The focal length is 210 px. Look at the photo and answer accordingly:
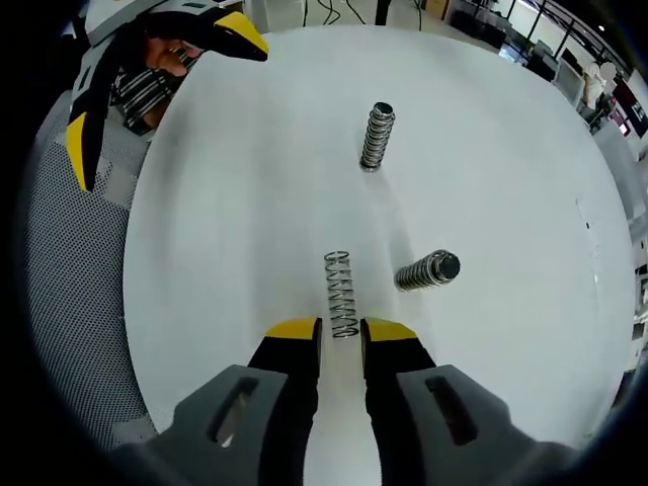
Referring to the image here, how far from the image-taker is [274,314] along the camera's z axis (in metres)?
0.121

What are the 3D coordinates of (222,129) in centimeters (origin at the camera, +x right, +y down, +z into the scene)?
(-11.2, -10.8, 18.0)

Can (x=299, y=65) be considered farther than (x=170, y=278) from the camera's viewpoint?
Yes

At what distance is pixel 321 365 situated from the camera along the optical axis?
11.0 cm

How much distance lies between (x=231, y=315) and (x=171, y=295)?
5.5 cm

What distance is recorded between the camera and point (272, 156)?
0.164 m

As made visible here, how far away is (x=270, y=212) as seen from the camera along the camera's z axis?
0.477ft

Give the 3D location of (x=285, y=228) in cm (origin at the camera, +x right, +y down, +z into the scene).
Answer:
(-3.1, -0.4, 14.1)

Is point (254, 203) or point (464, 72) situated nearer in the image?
point (254, 203)

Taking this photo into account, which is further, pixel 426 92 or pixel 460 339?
pixel 426 92

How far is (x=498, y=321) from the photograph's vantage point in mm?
115

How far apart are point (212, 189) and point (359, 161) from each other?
0.122m

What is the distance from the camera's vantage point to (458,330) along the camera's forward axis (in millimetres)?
115

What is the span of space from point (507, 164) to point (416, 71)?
0.182 m

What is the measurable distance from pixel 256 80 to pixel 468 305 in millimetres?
327

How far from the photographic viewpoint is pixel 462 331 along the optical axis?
11.5 centimetres

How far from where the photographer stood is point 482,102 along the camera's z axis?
21.4cm
